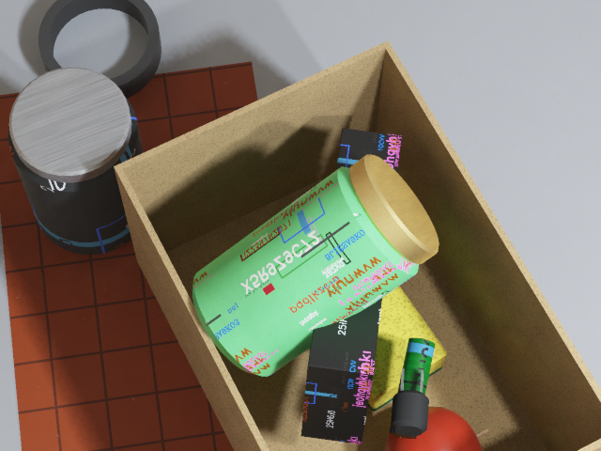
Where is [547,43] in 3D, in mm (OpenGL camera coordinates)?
(193, 142, -1256)

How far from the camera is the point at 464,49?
1254mm

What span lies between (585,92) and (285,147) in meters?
0.26

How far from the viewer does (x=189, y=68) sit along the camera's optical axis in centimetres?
124.6

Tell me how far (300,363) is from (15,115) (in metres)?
0.27

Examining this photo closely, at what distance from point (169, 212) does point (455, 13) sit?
302mm

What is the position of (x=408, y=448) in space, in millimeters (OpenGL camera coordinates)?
(71, -148, -1065)

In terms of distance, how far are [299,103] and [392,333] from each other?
17.8cm

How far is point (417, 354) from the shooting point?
3.494 feet

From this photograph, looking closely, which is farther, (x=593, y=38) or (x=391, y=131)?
(x=593, y=38)

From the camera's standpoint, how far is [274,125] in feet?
3.55

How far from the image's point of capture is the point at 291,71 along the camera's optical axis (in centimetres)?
124.5

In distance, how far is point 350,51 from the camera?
49.31 inches

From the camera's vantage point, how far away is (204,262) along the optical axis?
1.18 m

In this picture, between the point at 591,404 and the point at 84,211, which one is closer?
the point at 591,404

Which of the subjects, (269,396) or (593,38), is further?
(593,38)

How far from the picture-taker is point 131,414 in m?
1.14

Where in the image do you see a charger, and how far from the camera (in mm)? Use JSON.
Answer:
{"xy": [409, 411], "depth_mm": 1030}

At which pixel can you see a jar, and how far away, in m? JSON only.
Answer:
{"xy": [74, 156], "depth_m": 1.060}
